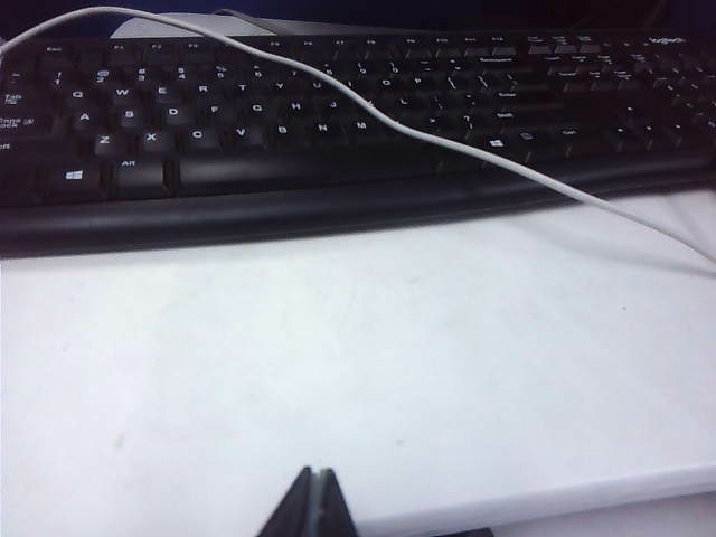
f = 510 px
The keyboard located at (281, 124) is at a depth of 0.238 m.
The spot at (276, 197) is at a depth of 0.215 m.
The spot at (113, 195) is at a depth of 0.205 m.
